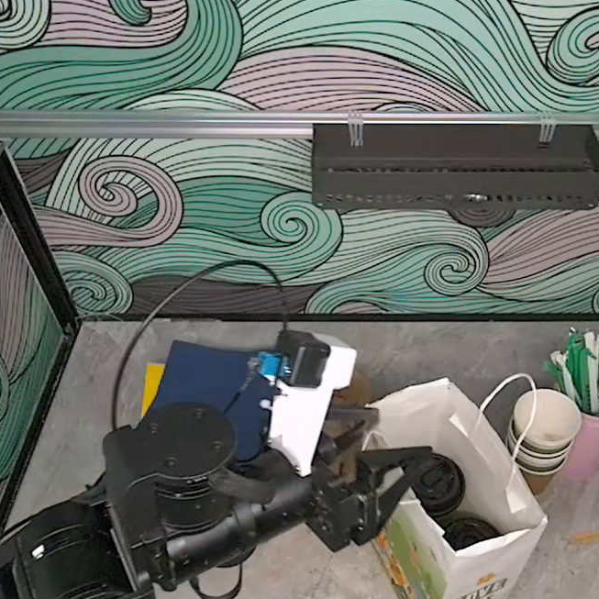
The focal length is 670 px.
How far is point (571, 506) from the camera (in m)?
0.987
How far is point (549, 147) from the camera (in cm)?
96.6
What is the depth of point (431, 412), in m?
0.835
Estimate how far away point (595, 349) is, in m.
0.926
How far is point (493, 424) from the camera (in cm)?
75.8
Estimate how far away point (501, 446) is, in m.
0.751
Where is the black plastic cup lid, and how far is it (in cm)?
(477, 529), 82.5 cm
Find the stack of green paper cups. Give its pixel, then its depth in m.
(543, 444), 0.872 m
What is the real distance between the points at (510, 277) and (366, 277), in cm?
26.2
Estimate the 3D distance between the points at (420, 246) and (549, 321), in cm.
29.3
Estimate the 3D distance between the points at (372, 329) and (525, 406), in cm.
39.3
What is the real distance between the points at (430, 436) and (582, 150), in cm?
47.4
